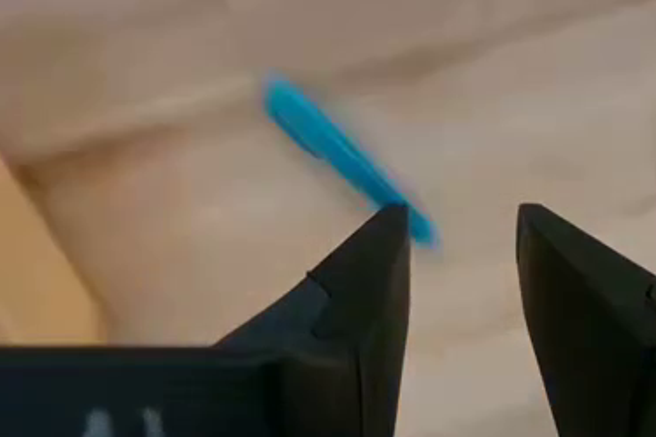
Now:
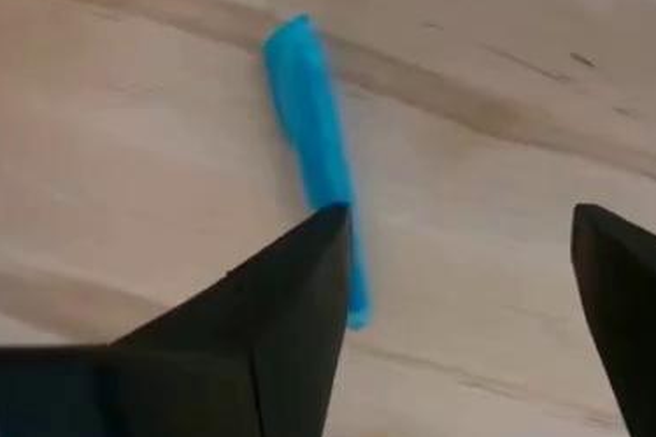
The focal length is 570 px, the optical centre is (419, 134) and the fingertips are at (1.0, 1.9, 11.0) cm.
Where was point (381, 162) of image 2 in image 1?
[381, 133]
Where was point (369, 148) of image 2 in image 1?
[373, 129]
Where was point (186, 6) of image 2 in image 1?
[212, 123]
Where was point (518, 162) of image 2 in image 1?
[457, 79]
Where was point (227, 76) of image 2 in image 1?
[262, 146]
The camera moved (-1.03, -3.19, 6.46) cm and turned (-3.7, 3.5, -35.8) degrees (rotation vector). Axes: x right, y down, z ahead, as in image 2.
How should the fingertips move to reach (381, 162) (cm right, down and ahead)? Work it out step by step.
Match in image 1: (381, 133)
Lens distortion: small
Without the rotation = (381, 133) rotated by (3.7, -3.5, 35.8) degrees = (367, 66)
Shift in y = 66 - 162 = -96 px
Pixels from centre = 66 - 134 = -68 px
Depth = (focal length * move down - pixels from centre * move ahead) / shift = (570 * (-3.19) - (-68) * 6.46) / (-96) = (-1818.3 - (-439.28)) / (-96) = -1379.02 / (-96) = 14.4 cm
Right of the camera = (x - centre x) * depth / focal length = (381 - 419) * 14.4 / 570 = -1.0 cm
Down from the camera = (y - centre y) * depth / focal length = (162 - 134) * 14.4 / 570 = 0.7 cm
From the fingertips = (right, down, depth) - fingertips = (-1.0, 0.7, 14.4) - (1.0, 1.9, 11.0) = (-2.0, -1.2, 3.4) cm
If I closed now, would that point be between the fingertips? no
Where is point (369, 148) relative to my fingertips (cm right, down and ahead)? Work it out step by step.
Match in image 1: (373, 129)
Lens distortion: small
Without the rotation = (373, 129) rotated by (3.7, -3.5, 35.8) degrees = (363, 57)
Shift in y = 57 - 148 = -91 px
Pixels from centre = 57 - 134 = -77 px
Depth = (focal length * move down - pixels from centre * move ahead) / shift = (570 * (-3.19) - (-77) * 6.46) / (-91) = (-1818.3 - (-497.42)) / (-91) = -1320.88 / (-91) = 14.5 cm
Right of the camera = (x - centre x) * depth / focal length = (369 - 419) * 14.5 / 570 = -1.3 cm
Down from the camera = (y - centre y) * depth / focal length = (148 - 134) * 14.5 / 570 = 0.4 cm
From the fingertips = (right, down, depth) - fingertips = (-1.3, 0.4, 14.5) - (1.0, 1.9, 11.0) = (-2.3, -1.5, 3.5) cm
If I closed now, would that point be between the fingertips? no
